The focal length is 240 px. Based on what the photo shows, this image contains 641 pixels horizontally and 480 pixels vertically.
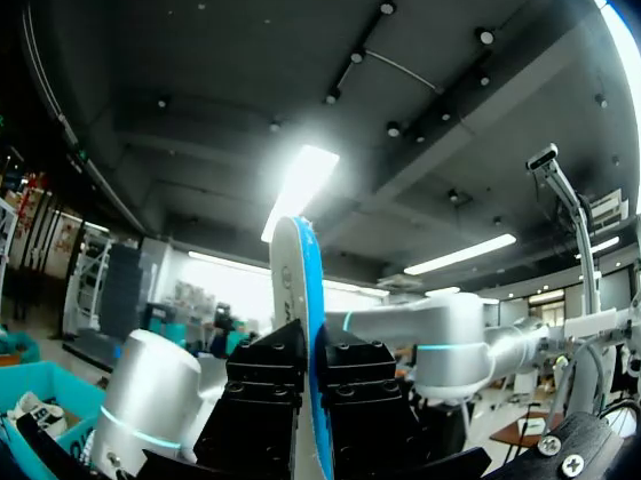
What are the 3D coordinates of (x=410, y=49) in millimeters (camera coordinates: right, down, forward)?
(642, -1310, 1201)

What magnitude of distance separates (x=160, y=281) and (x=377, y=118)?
14.963ft

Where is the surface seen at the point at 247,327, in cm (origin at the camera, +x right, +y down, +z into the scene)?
(-126.3, 154.6, 392.8)

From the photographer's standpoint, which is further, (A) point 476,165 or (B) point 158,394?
(A) point 476,165

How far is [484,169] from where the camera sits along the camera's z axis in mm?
2051

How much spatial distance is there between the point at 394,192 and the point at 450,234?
1447 millimetres

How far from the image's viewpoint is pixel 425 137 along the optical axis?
1.750 meters

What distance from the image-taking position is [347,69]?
4.796ft

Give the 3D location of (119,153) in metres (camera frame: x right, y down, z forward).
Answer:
(-2.664, -1.149, 2.237)

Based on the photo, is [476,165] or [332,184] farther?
[332,184]

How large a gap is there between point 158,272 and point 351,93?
445.6cm

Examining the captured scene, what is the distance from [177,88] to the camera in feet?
5.402

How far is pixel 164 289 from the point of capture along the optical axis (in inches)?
159.74

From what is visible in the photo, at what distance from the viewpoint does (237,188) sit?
3.032m

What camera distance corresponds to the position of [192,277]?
4317 millimetres

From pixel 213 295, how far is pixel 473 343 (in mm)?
4702

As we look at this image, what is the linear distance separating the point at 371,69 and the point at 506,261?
182.00 inches

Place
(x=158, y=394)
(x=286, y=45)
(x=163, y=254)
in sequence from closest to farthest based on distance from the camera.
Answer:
(x=158, y=394) → (x=286, y=45) → (x=163, y=254)

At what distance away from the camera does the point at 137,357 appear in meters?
0.173

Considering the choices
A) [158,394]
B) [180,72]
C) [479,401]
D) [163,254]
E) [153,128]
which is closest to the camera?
[158,394]

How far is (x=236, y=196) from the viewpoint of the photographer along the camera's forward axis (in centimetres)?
321.2

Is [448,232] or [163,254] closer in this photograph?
[448,232]

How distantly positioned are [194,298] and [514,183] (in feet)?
17.890
